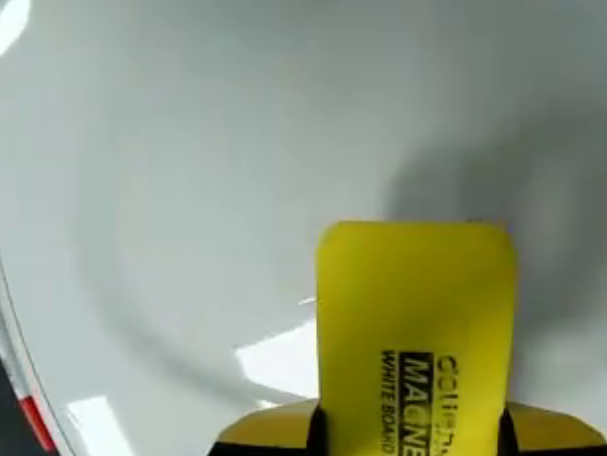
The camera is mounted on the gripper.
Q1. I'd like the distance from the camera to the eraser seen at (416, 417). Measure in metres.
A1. 0.088 m

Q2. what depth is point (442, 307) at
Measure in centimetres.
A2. 8.7 cm

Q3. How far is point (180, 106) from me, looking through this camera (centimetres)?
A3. 18.0 cm

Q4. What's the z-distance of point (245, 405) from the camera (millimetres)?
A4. 175 mm

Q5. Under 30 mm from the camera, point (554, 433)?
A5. Nope

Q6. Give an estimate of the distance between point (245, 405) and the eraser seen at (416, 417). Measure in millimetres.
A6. 108 mm

